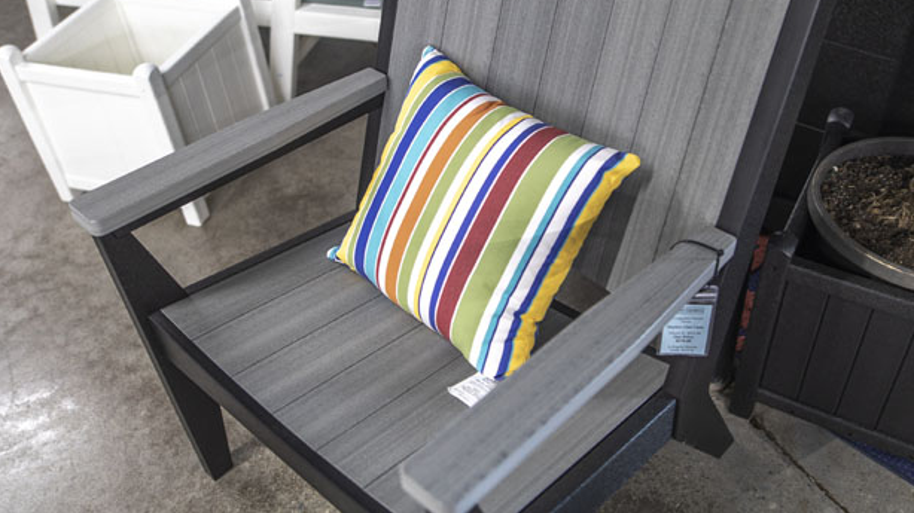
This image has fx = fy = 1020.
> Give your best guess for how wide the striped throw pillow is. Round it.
0.4 m wide.
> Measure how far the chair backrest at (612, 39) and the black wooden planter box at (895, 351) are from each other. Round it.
I get 0.6 m.
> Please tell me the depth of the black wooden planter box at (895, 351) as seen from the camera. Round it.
About 1.4 m.
